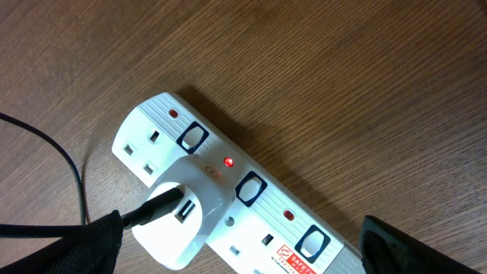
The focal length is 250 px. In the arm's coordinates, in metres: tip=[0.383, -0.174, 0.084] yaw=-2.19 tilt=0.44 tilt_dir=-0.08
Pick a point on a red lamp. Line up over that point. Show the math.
Red lamp: at (227, 161)
Going straight down, the gripper lands at: (267, 181)
Offset right in the picture ≈ -0.027 m
Offset up in the picture ≈ 0.012 m
Picture right, in the arm's axes = (cos(yaw), sin(yaw)) = (cos(-2.19), sin(-2.19)) = (-0.580, -0.814)
Picture up, in the arm's axes = (-sin(yaw), cos(yaw)) = (0.814, -0.580)
Move = offset right · picture right + offset up · picture up = -0.027 · (-0.580, -0.814) + 0.012 · (0.814, -0.580) = (0.025, 0.015) m
Goal = tip + move = (0.383, -0.174) + (0.025, 0.015) = (0.408, -0.159) m
Length of the move = √(0.025² + 0.015²) = 0.029 m
Already lined up (within 0.02 m)? 0.029 ≥ 0.02, so no
